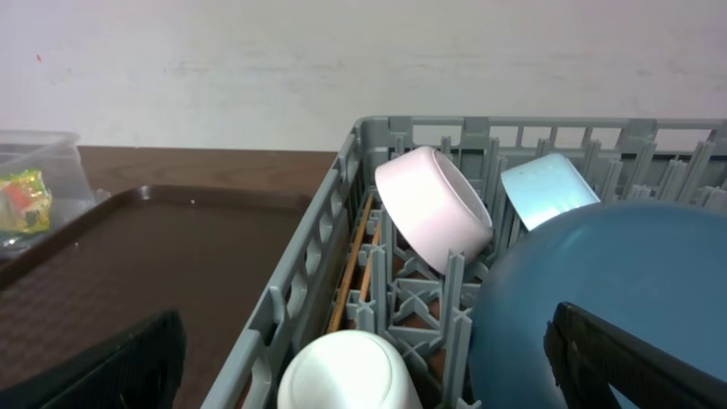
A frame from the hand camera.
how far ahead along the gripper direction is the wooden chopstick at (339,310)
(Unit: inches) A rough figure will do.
7 in
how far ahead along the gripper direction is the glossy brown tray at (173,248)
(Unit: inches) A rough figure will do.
11 in
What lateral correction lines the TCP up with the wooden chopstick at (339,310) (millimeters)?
Left by 18 mm
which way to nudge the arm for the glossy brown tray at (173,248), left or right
Left
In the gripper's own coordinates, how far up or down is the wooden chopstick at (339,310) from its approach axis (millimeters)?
Down by 135 mm
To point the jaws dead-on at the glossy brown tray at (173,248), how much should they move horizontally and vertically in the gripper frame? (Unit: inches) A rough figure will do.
Left by 8 in, then down by 6 in
